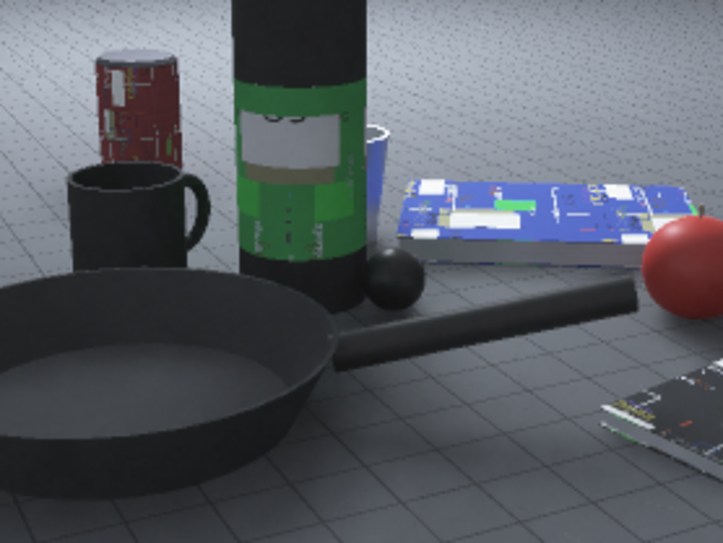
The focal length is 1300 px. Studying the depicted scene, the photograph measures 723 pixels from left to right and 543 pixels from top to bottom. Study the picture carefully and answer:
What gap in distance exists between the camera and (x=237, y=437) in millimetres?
646

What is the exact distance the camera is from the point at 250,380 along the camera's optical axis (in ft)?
2.511

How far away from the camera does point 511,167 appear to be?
4.065ft

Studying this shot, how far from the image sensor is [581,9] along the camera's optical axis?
89.65 inches

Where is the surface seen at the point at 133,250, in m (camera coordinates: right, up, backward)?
(-0.150, 0.014, -0.871)

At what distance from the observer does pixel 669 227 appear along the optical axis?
33.47 inches

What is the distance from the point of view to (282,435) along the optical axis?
69.3 cm

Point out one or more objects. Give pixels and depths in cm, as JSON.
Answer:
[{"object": "bottle", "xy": [300, 81], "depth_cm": 81.8}, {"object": "ball", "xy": [394, 279], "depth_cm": 85.6}, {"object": "mug", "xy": [133, 214], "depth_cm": 86.3}]

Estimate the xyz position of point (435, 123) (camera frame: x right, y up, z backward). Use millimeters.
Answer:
(82, 162, -1418)

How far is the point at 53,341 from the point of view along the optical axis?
805 mm

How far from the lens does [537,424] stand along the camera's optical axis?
28.20 inches
